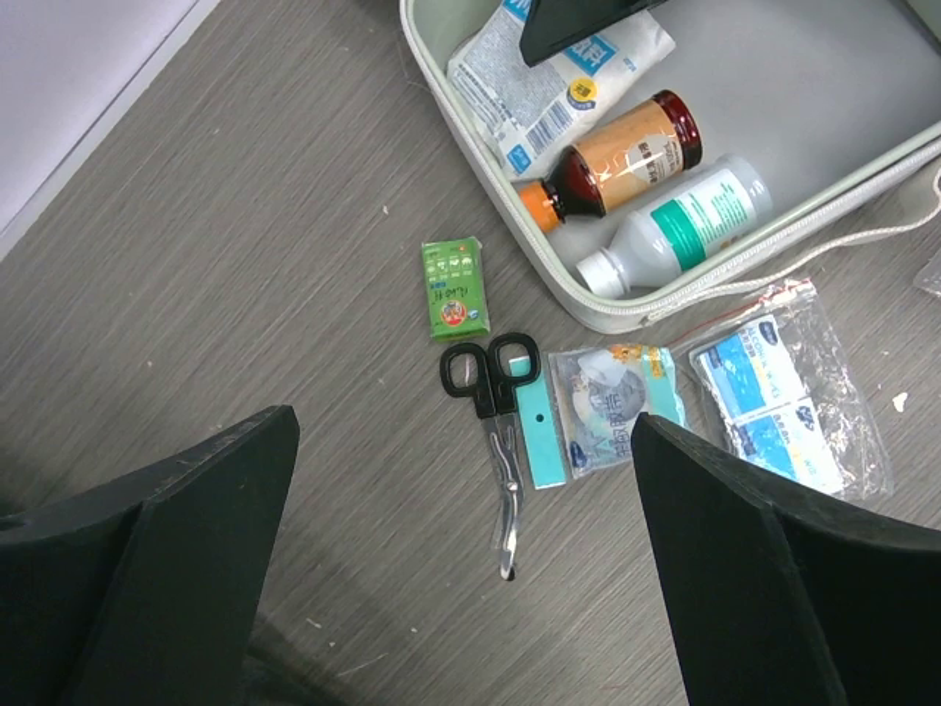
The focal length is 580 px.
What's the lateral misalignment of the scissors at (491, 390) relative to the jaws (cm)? right 1.5 centimetres
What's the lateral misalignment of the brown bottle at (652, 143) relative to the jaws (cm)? right 9.6 centimetres
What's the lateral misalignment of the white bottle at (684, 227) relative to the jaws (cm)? right 11.0 centimetres
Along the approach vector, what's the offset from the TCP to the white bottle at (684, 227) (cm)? 15.3 centimetres
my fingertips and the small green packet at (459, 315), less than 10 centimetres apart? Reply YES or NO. NO
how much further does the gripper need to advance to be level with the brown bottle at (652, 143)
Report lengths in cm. 19.3 centimetres
